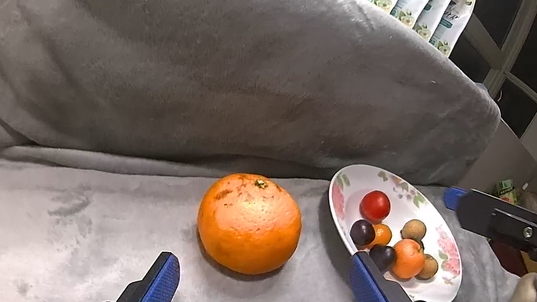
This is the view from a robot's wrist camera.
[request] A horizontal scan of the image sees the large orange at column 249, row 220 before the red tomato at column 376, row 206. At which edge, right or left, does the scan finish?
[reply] Right
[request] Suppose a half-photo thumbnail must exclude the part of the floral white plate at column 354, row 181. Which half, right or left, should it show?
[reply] Left
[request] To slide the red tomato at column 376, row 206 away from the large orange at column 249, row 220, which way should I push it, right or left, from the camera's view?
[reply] Right
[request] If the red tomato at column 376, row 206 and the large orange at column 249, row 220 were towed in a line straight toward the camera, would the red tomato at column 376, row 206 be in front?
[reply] No
